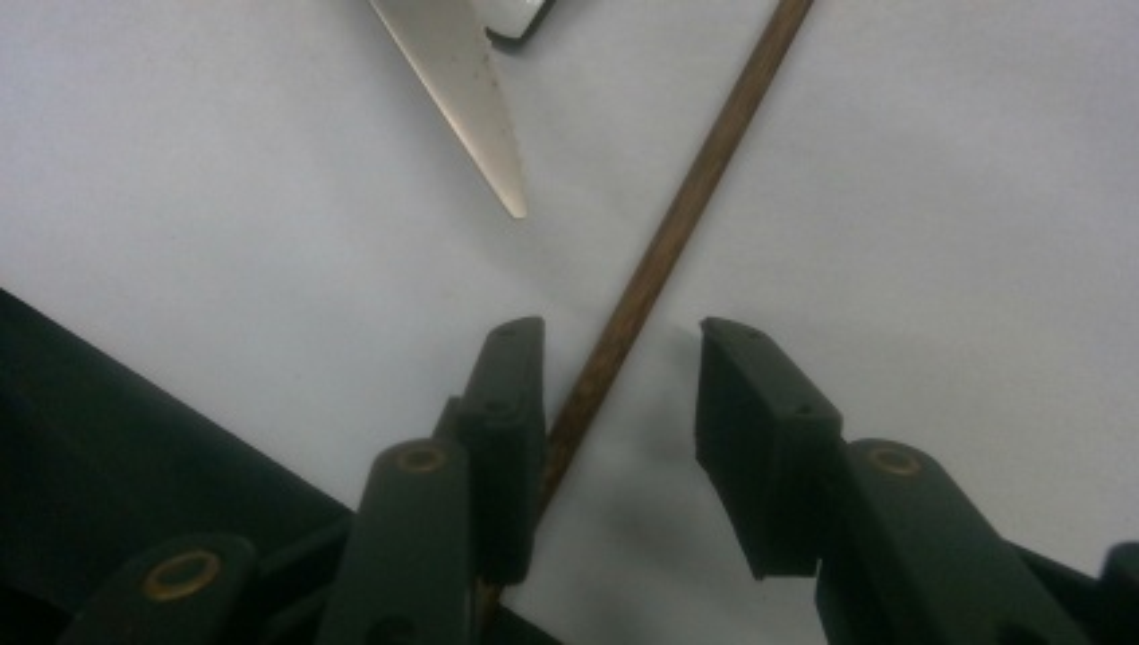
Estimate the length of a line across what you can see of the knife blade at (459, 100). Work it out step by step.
True size: about 1.1 cm
Edges: (440, 113), (496, 76)
Size in the image = sqrt((496 - 440)^2 + (113 - 76)^2) = 67 px
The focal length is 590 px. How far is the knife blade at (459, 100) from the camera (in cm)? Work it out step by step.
Depth = focal length * true size / size in the image = 590 * 1.1 / 67 = 9.7 cm
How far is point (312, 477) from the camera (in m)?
0.119
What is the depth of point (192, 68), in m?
0.118
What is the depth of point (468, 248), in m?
0.117
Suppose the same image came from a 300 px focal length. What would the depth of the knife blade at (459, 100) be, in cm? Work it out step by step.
Depth = focal length * true size / size in the image = 300 * 1.1 / 67 = 4.9 cm
